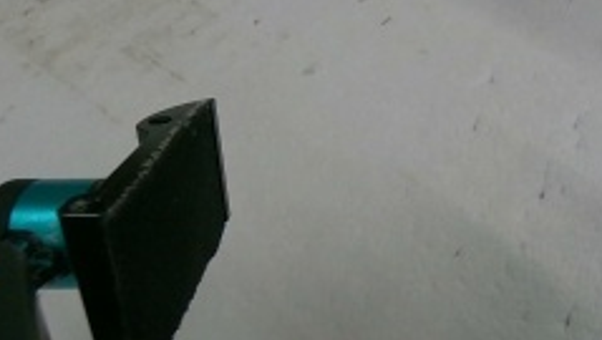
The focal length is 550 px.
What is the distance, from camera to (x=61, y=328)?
12.9 centimetres

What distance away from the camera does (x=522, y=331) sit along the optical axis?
0.114 m

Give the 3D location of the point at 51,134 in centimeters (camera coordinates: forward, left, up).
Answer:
(17.1, 7.1, 1.0)

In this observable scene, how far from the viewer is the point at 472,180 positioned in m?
0.138

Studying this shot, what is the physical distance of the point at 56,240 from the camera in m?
0.080

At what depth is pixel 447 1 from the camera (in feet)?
0.592

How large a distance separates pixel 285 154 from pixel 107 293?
0.272 feet

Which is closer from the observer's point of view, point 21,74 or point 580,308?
point 580,308

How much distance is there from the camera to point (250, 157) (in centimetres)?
15.4

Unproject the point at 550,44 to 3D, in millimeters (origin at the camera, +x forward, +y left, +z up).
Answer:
(162, -78, 40)

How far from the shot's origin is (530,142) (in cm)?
14.2

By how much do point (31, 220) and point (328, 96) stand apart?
9.7 centimetres

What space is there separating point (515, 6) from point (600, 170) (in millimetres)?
69

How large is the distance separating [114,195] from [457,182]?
90mm

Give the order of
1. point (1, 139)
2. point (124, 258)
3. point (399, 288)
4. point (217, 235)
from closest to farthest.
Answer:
point (124, 258)
point (217, 235)
point (399, 288)
point (1, 139)

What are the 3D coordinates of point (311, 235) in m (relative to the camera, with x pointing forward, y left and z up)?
(0.136, -0.003, -0.016)

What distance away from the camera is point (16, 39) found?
0.659 feet

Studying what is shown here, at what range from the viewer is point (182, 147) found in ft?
0.302

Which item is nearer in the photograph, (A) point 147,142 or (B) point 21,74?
(A) point 147,142

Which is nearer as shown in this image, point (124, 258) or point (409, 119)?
point (124, 258)

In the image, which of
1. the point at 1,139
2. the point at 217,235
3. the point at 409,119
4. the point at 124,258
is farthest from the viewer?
the point at 1,139

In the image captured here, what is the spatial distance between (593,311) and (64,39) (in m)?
0.182

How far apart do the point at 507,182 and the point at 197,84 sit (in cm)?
9.7
